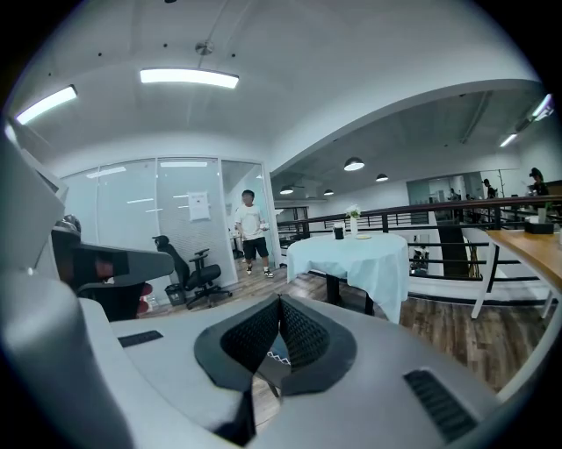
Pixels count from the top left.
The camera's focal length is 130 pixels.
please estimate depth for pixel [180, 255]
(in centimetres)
~175.2cm.
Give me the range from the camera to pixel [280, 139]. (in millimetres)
~2418mm.
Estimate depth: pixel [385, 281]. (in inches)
~23.7in.
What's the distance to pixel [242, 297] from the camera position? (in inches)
~68.9in.
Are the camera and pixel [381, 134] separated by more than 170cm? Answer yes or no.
Yes.
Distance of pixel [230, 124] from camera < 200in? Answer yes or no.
Yes.
